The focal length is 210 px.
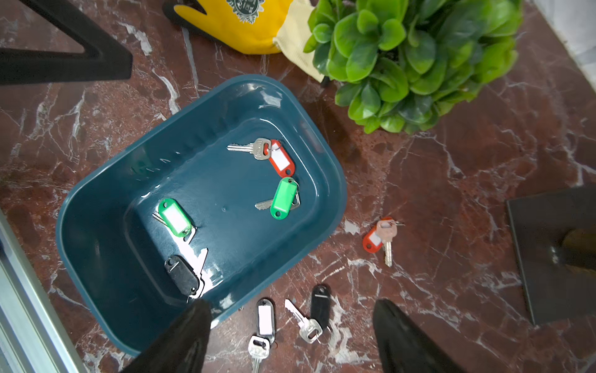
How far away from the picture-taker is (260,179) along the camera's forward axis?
25.2 cm

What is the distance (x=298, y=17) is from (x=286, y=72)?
5.6 centimetres

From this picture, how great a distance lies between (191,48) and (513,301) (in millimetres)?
494

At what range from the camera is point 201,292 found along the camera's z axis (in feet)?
0.785

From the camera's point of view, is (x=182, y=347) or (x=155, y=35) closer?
(x=182, y=347)

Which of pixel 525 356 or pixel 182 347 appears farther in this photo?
pixel 525 356

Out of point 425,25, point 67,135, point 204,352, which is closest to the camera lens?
point 204,352

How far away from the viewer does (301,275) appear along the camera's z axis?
0.250 metres

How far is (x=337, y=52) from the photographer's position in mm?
156

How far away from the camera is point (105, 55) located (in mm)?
117

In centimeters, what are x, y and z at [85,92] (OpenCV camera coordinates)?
(-25.1, -10.9, 25.5)

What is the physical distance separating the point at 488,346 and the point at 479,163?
0.680 ft

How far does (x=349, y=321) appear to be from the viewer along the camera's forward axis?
9.77 inches

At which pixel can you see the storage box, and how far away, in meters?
[106, 226], 0.224 meters

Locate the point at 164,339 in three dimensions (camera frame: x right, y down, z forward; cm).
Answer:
(-4.1, 4.6, 6.9)

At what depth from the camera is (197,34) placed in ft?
0.869

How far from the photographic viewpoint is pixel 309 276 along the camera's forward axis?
25.0 cm

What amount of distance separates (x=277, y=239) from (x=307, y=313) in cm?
8.9
